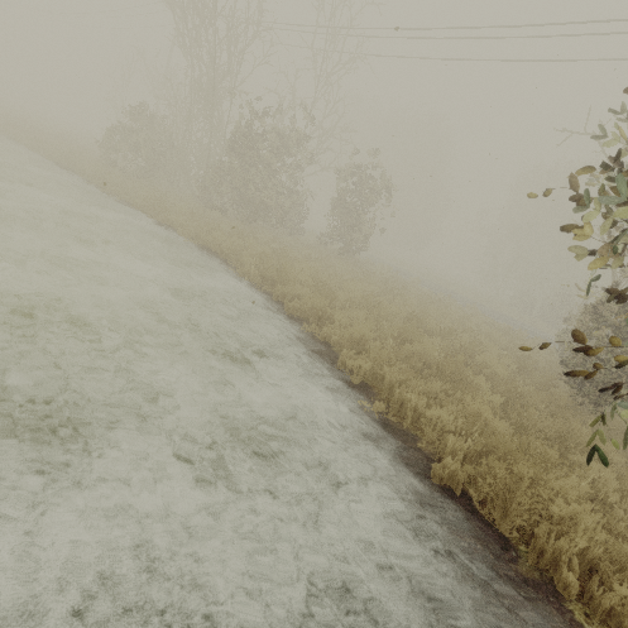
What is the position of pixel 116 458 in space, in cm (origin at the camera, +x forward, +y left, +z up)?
(356, 174, -128)

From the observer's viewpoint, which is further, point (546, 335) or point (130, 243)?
point (546, 335)

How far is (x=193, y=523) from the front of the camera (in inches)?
123

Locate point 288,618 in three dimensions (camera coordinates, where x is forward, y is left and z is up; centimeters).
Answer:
(262, 17, -202)

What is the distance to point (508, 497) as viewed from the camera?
13.4 ft

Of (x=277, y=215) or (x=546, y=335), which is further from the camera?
(x=546, y=335)

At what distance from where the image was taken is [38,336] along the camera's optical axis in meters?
5.09

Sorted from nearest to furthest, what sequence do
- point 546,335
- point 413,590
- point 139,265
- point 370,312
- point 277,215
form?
point 413,590 → point 139,265 → point 370,312 → point 277,215 → point 546,335

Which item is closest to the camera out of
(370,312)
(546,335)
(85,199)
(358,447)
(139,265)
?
(358,447)

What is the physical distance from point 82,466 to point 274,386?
9.08 feet

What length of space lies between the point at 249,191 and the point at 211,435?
15.3m

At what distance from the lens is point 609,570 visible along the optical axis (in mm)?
3854

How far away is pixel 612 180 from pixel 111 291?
290 inches

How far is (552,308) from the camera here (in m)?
30.4

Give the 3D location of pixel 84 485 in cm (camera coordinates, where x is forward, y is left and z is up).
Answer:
(315, 181, -135)

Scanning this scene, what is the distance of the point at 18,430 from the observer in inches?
138

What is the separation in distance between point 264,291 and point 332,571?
760 cm

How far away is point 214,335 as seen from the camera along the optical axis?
6744mm

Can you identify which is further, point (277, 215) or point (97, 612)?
point (277, 215)

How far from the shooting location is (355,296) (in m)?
11.4
